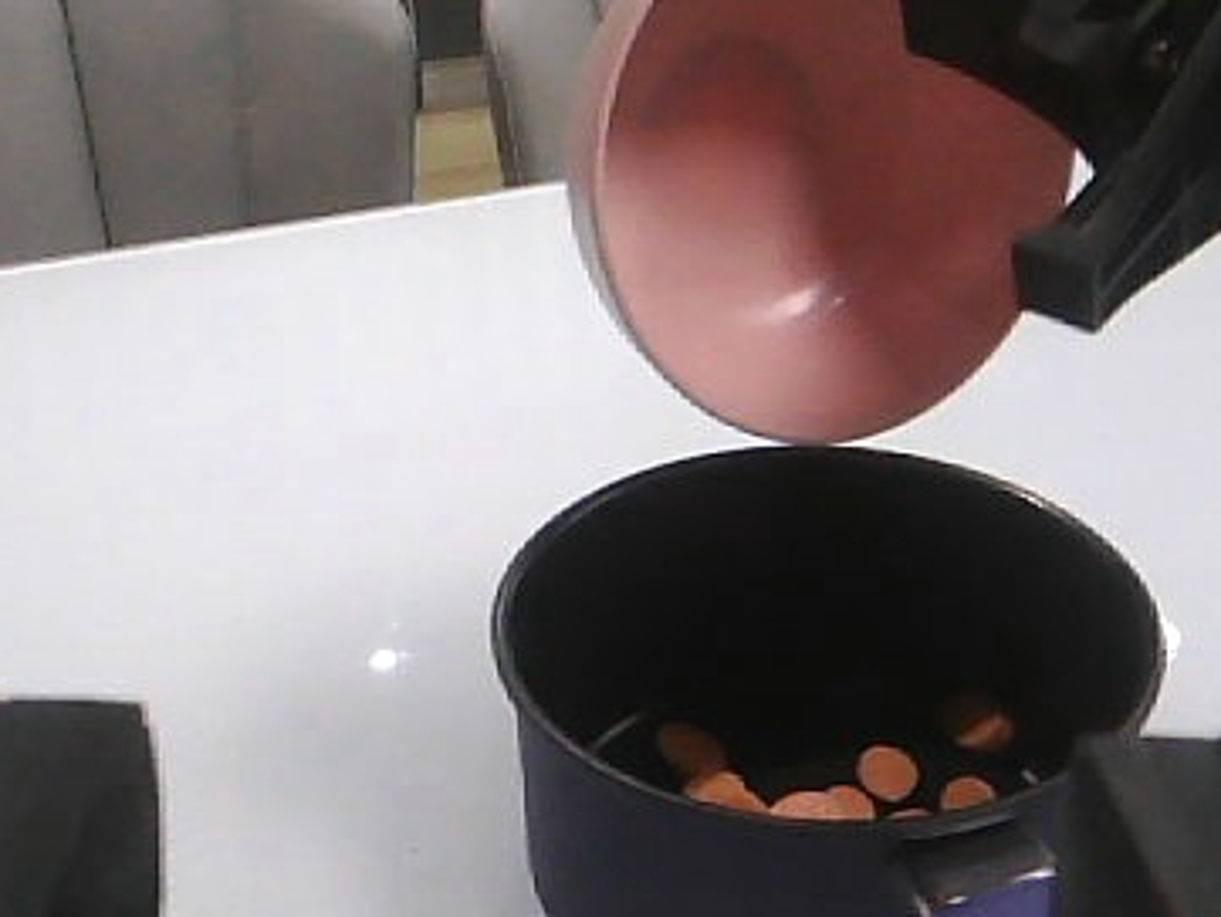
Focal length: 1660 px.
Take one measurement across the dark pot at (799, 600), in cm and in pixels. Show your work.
True span ≈ 14.8 cm
Opposite edges: (498, 600), (1033, 844)
Apparent span = √((1033 - 498)² + (844 - 600)²) = 588 px
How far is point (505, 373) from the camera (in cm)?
75.4
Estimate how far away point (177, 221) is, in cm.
129.9
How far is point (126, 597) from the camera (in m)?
0.608
